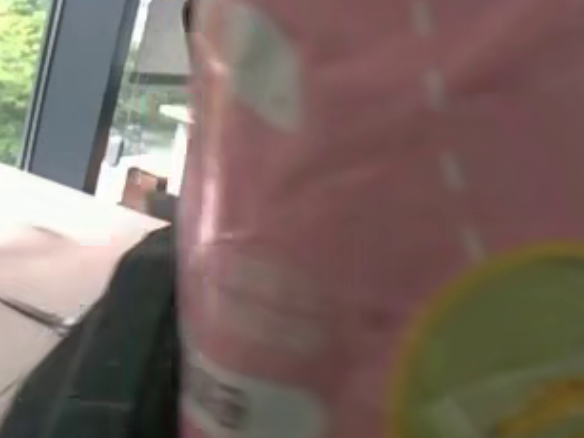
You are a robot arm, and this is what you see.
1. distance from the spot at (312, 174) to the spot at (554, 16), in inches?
0.9 inches
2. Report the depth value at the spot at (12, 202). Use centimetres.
79.5 centimetres
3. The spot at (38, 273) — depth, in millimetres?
651 millimetres
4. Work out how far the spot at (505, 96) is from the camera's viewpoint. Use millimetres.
61 millimetres
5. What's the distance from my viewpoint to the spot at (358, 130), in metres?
0.063 metres
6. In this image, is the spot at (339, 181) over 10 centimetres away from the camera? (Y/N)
N
